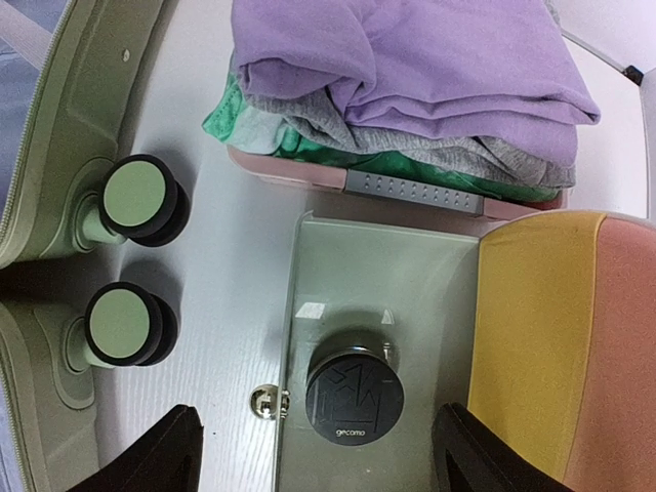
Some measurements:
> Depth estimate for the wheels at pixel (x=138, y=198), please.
20.3 centimeters.
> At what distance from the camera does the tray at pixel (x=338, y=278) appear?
18.1 centimeters.
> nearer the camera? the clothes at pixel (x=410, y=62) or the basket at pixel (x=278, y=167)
The clothes.
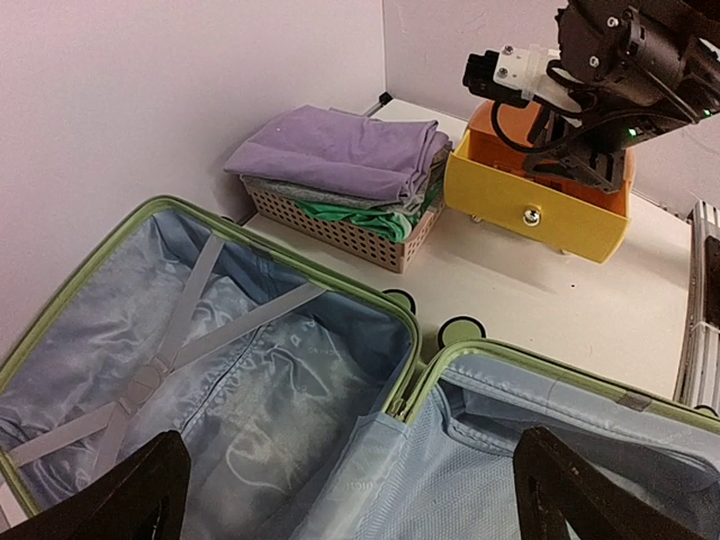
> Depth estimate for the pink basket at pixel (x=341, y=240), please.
54.3 centimeters.
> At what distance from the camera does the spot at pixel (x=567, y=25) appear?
16.0 centimeters.
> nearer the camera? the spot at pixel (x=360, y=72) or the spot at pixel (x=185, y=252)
The spot at pixel (x=185, y=252).
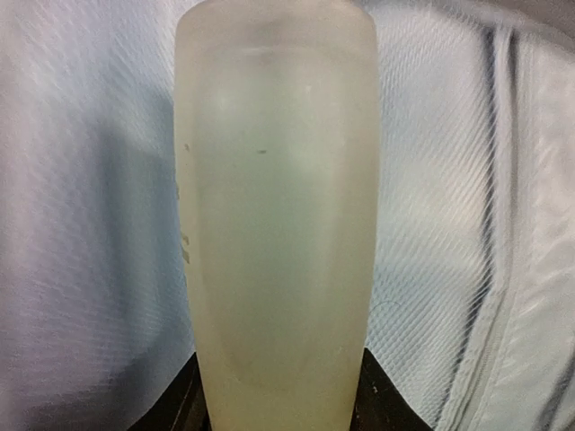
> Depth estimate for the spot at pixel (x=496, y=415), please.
14.2 centimeters.
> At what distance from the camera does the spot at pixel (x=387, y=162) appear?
14.0 centimeters.
